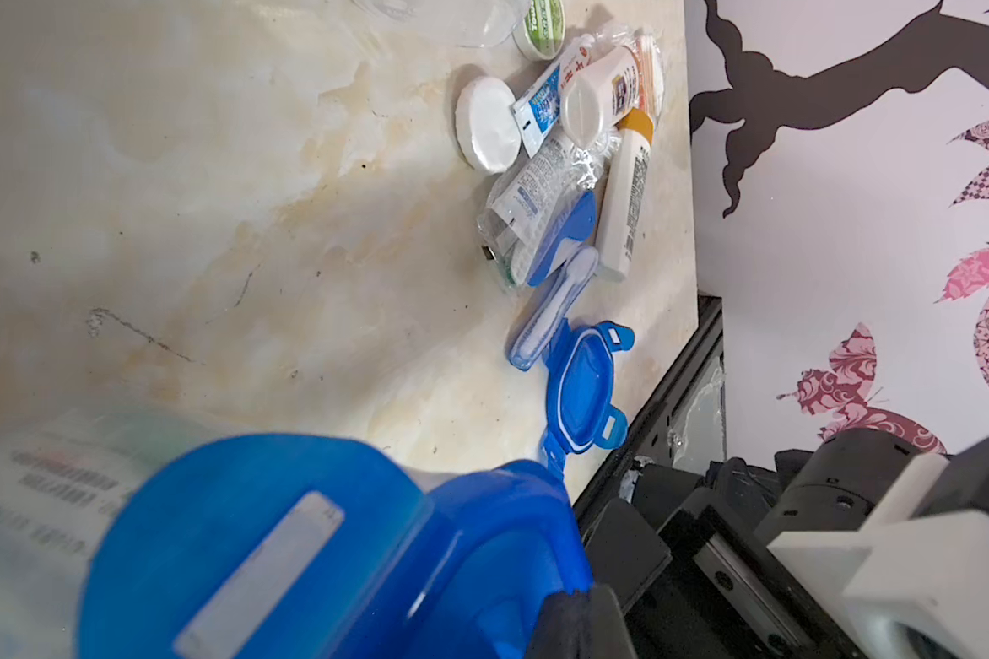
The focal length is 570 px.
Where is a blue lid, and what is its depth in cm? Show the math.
Location: (584, 421)
Edges: (584, 450), (592, 326)
Apparent size = √((592 - 584)² + (450 - 326)²) = 124 px
Physical size ≈ 8.6 cm
Distance from the camera = focal length × physical size / apparent size = 570 × 8.6 / 124 = 39.5 cm
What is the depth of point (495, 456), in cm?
33.4
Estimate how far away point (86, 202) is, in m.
0.153
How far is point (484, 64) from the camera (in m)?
0.299
